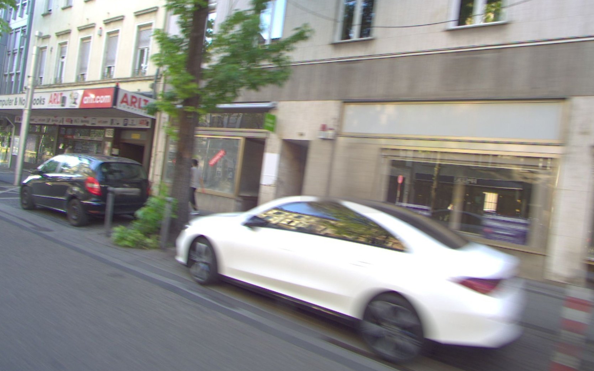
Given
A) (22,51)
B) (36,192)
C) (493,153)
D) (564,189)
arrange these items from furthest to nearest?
(22,51)
(36,192)
(493,153)
(564,189)

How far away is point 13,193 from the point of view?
489 inches

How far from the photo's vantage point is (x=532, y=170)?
7.50 m

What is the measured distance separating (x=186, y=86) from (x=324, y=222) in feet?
14.7

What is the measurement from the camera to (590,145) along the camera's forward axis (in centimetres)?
685

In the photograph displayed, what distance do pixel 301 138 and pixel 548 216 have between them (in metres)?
6.55

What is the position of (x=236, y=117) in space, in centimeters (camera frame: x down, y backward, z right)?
(-276, -1497, -255)

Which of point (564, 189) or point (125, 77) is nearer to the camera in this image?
point (564, 189)

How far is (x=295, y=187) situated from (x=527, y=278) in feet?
23.4

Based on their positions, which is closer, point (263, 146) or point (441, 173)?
point (263, 146)

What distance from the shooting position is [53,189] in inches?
339

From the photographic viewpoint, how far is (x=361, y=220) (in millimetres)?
3882

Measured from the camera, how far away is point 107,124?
16.7 metres

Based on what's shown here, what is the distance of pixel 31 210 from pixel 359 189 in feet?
30.7

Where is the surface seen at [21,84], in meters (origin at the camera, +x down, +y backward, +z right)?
(-6.62, -24.69, -18.69)

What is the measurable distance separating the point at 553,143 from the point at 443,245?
5565 millimetres

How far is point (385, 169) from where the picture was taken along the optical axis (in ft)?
30.7

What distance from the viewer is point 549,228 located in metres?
7.15

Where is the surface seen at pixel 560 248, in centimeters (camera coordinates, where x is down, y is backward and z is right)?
(124, -700, 538)

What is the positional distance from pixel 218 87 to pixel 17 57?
25.2 metres

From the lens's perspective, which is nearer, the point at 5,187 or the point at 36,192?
the point at 36,192

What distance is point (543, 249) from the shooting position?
7.15 metres

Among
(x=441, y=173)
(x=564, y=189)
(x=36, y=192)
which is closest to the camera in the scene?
(x=564, y=189)
